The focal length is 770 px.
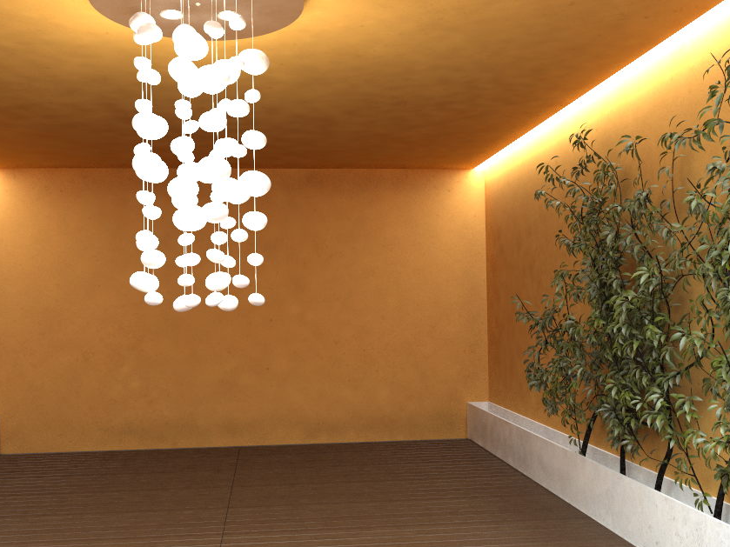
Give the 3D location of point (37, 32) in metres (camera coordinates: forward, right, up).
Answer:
(4.18, -1.78, 1.31)

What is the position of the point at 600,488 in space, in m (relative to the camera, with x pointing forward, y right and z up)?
(5.14, 1.57, -1.43)

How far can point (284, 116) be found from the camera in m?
6.12

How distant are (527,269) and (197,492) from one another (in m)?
3.59

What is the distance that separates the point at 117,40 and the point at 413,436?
218 inches

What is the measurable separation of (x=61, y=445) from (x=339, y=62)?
5.40 m

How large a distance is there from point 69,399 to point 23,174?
2425mm

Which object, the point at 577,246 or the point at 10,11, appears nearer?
the point at 10,11

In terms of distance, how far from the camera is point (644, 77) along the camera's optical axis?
506cm

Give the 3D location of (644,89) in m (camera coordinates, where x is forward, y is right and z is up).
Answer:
(5.06, 1.80, 1.19)

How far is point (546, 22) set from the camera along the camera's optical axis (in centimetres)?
422

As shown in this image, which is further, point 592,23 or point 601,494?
point 601,494

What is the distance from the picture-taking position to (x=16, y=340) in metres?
7.99

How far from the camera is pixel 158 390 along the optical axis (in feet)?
26.8

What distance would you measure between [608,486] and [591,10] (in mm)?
2944

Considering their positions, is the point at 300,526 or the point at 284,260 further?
the point at 284,260

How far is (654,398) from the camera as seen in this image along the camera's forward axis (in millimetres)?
4226

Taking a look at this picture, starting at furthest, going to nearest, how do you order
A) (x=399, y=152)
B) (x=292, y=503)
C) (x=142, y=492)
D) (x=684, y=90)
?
(x=399, y=152) > (x=142, y=492) > (x=292, y=503) > (x=684, y=90)

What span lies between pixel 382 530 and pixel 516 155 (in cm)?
406

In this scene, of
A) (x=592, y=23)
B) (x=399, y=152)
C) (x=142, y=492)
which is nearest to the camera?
(x=592, y=23)

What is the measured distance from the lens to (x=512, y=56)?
189 inches

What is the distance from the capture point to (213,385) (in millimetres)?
8231

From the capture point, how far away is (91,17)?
13.1 feet
